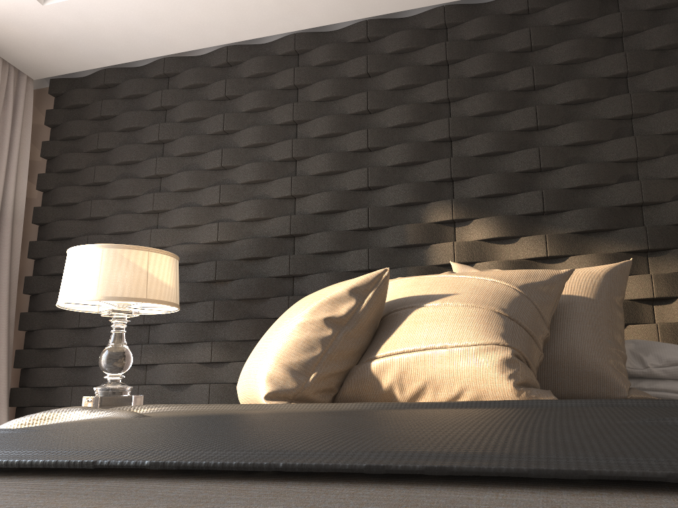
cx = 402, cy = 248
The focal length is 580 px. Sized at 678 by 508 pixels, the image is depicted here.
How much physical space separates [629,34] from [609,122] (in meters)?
0.43

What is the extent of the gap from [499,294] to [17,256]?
2944 millimetres

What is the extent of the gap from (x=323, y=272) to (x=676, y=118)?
1.69 meters

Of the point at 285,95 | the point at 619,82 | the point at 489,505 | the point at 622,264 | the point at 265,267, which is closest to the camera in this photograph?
the point at 489,505

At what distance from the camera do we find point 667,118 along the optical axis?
2466mm

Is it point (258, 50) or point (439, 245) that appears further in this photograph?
point (258, 50)

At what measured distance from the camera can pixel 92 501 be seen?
57 cm

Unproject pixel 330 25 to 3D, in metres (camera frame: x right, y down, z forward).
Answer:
(-0.39, -1.20, 3.12)

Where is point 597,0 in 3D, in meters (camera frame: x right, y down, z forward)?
(0.90, -1.14, 2.68)

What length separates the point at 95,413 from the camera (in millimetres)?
1219

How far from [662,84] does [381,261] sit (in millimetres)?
1445

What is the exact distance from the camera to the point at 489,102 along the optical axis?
8.81 feet

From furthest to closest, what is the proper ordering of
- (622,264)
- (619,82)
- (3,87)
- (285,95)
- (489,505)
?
(3,87) > (285,95) > (619,82) > (622,264) > (489,505)

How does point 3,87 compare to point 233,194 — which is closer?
point 233,194

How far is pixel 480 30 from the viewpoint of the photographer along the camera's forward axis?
109 inches

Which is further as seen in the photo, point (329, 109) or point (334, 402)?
point (329, 109)

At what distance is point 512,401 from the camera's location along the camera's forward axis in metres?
1.11

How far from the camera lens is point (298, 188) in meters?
2.87

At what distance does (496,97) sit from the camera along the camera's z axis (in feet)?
8.80

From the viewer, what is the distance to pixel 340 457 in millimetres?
607

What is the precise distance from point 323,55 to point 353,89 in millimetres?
255

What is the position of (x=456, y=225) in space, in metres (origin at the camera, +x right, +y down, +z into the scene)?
(0.24, -0.10, 2.65)

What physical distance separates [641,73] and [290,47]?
5.68 feet
